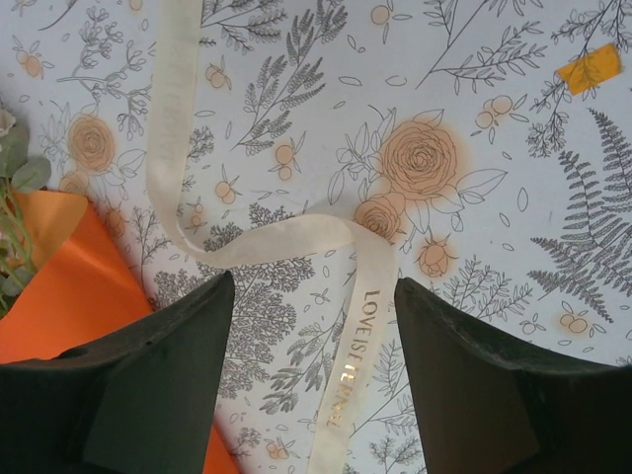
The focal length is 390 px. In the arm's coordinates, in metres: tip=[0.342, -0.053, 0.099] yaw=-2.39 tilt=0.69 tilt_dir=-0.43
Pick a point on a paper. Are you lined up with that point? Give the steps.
Paper: pixel (79, 286)
Going straight down, the gripper lands at: (360, 235)
Offset right in the picture ≈ -0.174 m
Offset up in the picture ≈ -0.036 m
Picture right, in the arm's axes = (cos(yaw), sin(yaw)) = (cos(-2.39), sin(-2.39)) = (-0.731, -0.683)
Picture up, in the arm's axes = (-sin(yaw), cos(yaw)) = (0.683, -0.731)
Move = offset right · picture right + offset up · picture up = -0.174 · (-0.731, -0.683) + (-0.036) · (0.683, -0.731) = (0.103, 0.145) m
Goal = tip + move = (0.342, -0.053) + (0.103, 0.145) = (0.445, 0.092) m
Distance to move = √(0.103² + 0.145²) = 0.178 m
Lined up (within 0.02 m)? 0.178 ≥ 0.02, so no
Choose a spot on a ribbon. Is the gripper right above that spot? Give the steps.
Ribbon: pixel (351, 336)
Going straight down, the gripper lands at: (360, 235)
Offset right in the picture ≈ -0.005 m
Offset up in the picture ≈ -0.067 m
Picture right, in the arm's axes = (cos(yaw), sin(yaw)) = (cos(-2.39), sin(-2.39)) = (-0.731, -0.683)
Picture up, in the arm's axes = (-sin(yaw), cos(yaw)) = (0.683, -0.731)
Move = offset right · picture right + offset up · picture up = -0.005 · (-0.731, -0.683) + (-0.067) · (0.683, -0.731) = (-0.042, 0.052) m
Goal = tip + move = (0.342, -0.053) + (-0.042, 0.052) = (0.300, -0.001) m
Distance to move = √((-0.042)² + 0.052²) = 0.067 m
Lined up (within 0.02 m)? 0.067 ≥ 0.02, so no
